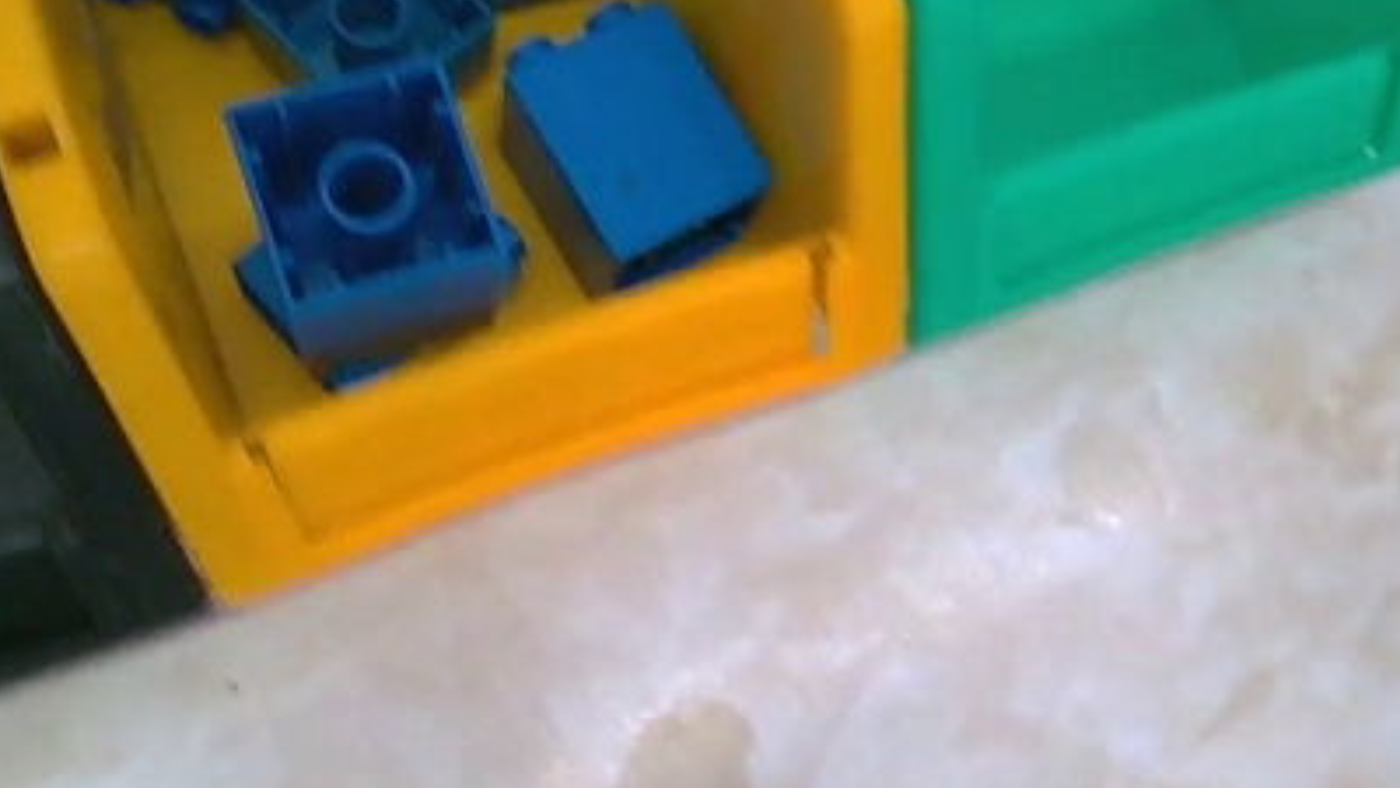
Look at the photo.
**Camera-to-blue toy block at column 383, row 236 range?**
197 mm

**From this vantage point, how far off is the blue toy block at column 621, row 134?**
233 mm

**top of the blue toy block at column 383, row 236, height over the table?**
62 mm

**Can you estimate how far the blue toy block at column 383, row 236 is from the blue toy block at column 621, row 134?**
52 mm

